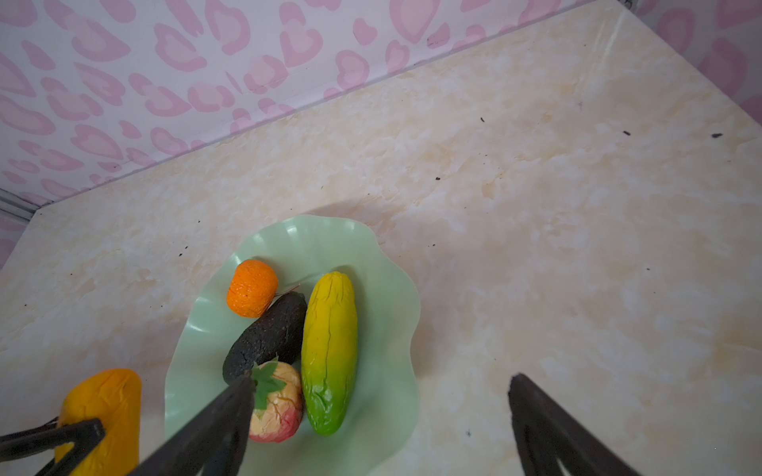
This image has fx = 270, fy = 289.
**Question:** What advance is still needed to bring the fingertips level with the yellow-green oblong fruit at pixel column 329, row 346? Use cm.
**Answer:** 10 cm

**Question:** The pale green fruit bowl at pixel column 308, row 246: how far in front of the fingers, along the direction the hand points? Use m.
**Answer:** 0.18 m

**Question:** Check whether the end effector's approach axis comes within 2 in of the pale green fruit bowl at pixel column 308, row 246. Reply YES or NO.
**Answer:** NO

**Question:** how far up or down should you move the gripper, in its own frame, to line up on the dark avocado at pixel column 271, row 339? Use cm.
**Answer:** down by 9 cm

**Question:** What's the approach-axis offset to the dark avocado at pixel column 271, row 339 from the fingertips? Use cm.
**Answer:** 11 cm

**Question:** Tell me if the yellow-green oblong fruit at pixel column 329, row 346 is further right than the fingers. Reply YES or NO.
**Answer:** NO

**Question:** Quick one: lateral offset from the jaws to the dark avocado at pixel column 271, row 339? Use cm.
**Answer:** left by 9 cm

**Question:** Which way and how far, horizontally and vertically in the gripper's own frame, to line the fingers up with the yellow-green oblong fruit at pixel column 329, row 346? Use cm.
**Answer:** left by 4 cm; down by 8 cm

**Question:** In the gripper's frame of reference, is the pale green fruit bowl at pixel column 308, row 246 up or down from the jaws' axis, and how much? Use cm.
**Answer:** down by 4 cm

